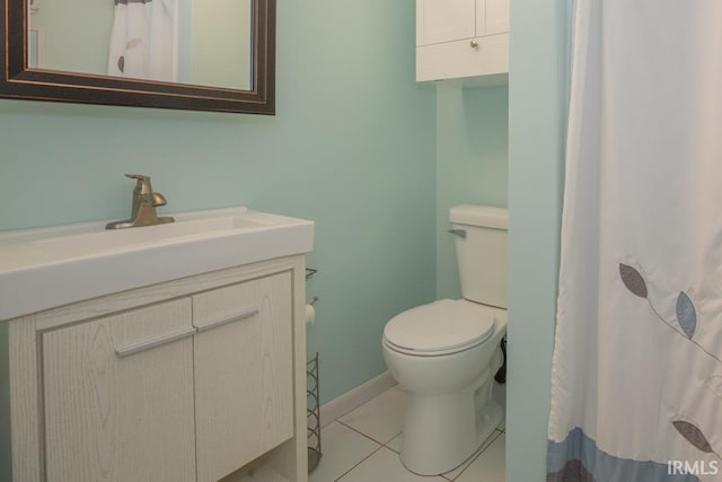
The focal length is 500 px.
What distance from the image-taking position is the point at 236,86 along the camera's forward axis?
1.59 metres

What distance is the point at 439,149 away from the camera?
2480 millimetres

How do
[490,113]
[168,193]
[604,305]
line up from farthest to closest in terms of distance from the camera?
[490,113]
[168,193]
[604,305]

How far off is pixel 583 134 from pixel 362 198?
105 centimetres

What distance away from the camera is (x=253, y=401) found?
1.37 meters

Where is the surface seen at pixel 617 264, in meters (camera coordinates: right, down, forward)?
(0.64, 0.06, 1.24)

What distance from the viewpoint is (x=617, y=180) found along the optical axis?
48.0 inches

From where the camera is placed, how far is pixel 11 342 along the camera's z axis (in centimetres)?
93

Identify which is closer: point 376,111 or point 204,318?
point 204,318

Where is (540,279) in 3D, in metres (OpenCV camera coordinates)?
(0.50, 0.11, 1.38)

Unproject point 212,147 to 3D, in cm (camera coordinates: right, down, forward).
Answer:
(-48, -30, 159)

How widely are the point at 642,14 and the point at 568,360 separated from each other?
34.1 inches

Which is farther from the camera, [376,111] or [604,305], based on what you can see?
[376,111]

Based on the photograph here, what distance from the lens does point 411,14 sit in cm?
232

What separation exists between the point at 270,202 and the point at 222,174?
213 mm

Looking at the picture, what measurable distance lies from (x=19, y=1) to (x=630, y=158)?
1.44 m

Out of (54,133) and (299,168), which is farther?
(299,168)

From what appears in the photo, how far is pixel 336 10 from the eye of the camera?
6.39 feet

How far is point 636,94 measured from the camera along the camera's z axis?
118 centimetres

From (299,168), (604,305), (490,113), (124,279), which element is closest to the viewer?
(124,279)

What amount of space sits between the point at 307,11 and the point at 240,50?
0.39 metres

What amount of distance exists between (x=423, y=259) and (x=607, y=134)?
1.34 m

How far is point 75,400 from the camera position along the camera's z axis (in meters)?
1.03
